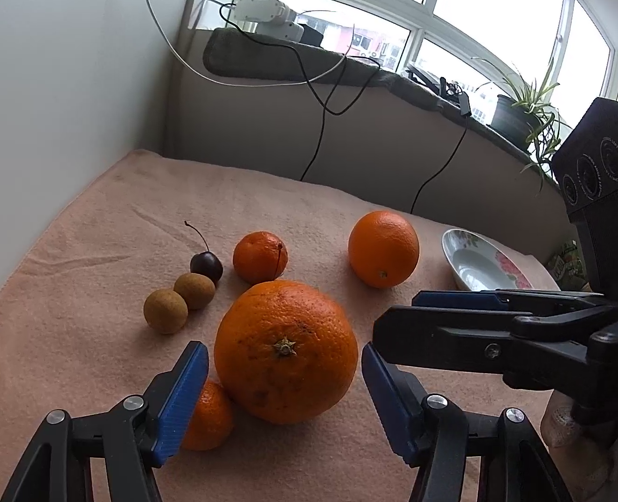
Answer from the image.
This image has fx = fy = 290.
In this image, the depth of the spot at x=213, y=445 is roughly 10.4 centimeters.
Of the spot at x=252, y=454 and the spot at x=422, y=206, the one in front from the camera's view is the spot at x=252, y=454.
The image puts the spot at x=290, y=229 at a depth of 28.4 centimeters.
The scene depth at the spot at x=69, y=153 is 17.9 centimeters.
